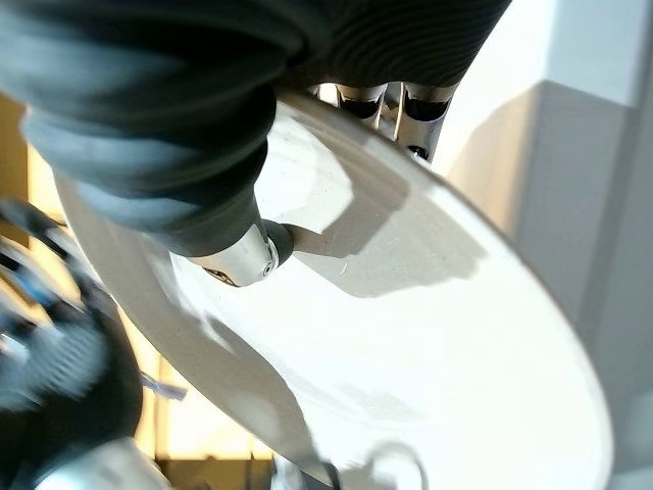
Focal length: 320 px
- is the surface at column 320, row 127 more distant from the lens than the surface at column 526, row 401
- No.
- is the surface at column 369, row 398 more distant from the lens than the surface at column 404, row 103
- Yes.
- is the surface at column 452, row 289 more distant from the lens than the surface at column 256, row 159
- Yes.
- Let me know the depth of the surface at column 567, row 400.
- Around 8.3 centimeters.
- In three-dimensional space, how far apart are the surface at column 526, row 401 and the surface at column 404, row 103?
- Around 10.7 centimeters.
- How far apart are the surface at column 369, row 398 and the surface at column 256, row 159 in real space, point to point?
- Around 16.0 centimeters.
